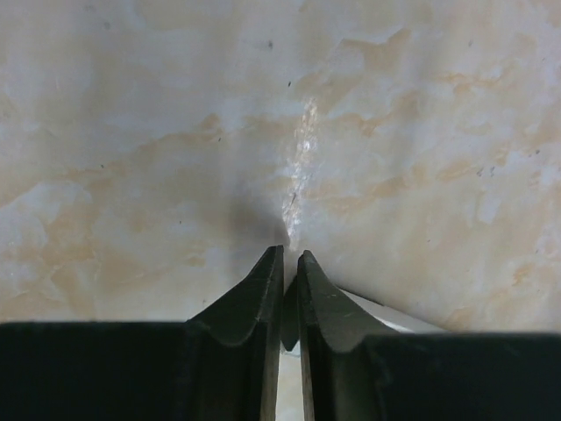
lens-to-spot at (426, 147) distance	16.4 cm.
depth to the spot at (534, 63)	16.6 cm.
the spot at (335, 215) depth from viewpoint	16.2 cm.
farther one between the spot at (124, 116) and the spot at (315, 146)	The spot at (315, 146).
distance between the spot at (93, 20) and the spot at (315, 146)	8.4 cm.
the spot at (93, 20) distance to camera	11.3 cm.
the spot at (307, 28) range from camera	13.2 cm.
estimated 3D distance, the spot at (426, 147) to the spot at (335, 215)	5.0 cm.
